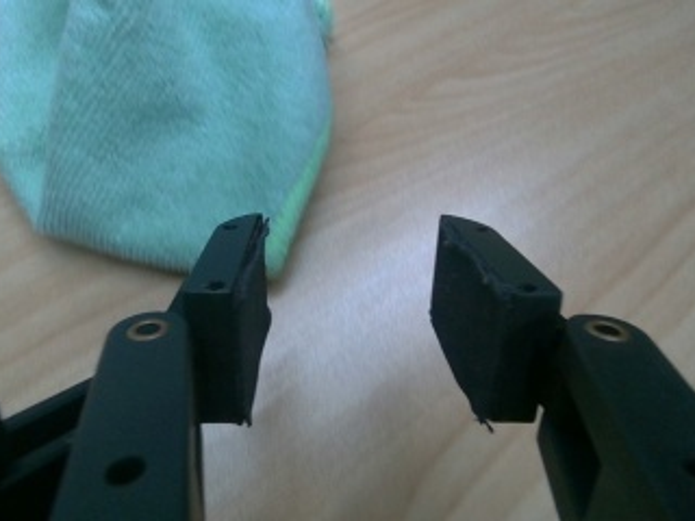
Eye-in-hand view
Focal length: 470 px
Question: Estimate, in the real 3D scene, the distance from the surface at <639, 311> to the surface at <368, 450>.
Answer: roughly 10.2 centimeters

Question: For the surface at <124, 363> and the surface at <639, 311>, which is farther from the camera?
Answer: the surface at <639, 311>

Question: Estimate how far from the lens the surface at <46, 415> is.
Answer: roughly 6.3 centimeters

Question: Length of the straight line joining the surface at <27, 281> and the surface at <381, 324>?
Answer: roughly 11.7 centimeters

